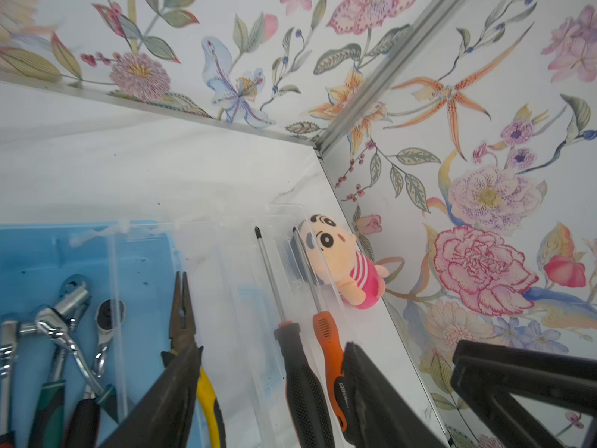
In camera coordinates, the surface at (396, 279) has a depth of 600 mm.
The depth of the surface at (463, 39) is 492 mm.
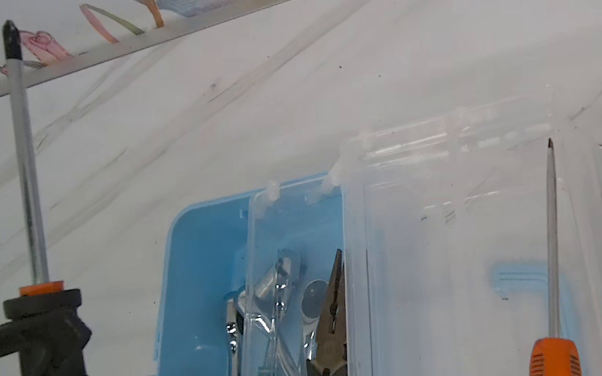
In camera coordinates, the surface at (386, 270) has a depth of 381 mm.
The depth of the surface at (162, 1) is 648 mm.
